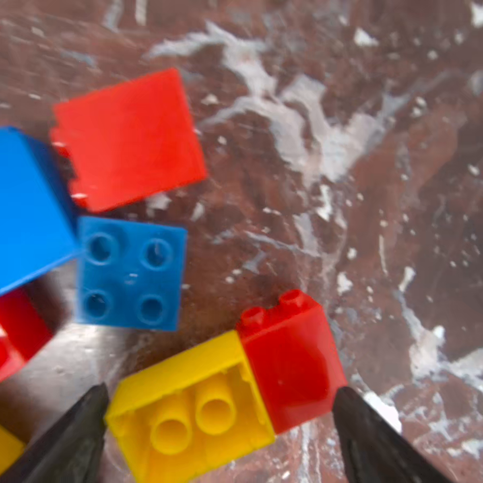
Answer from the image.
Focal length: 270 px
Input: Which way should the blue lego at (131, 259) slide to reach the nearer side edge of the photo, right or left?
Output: left
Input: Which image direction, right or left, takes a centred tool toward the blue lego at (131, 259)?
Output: left
